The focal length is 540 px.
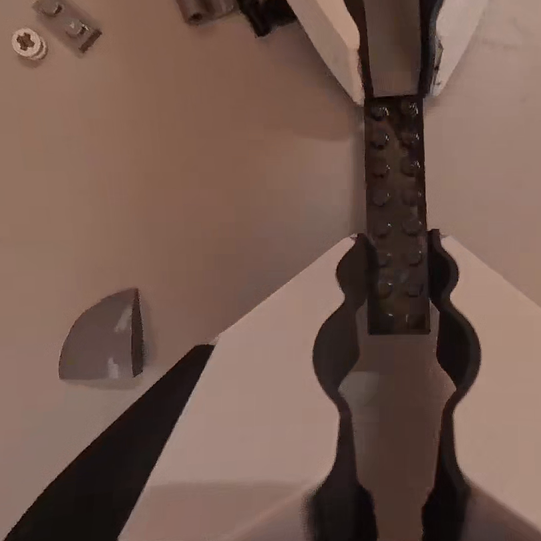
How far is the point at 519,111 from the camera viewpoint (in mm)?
148

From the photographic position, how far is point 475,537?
0.066 meters

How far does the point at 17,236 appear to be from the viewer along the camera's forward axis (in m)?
0.177

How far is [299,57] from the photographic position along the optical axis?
0.525 ft

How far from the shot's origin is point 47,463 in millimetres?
178

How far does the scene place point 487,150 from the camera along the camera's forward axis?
0.151 meters
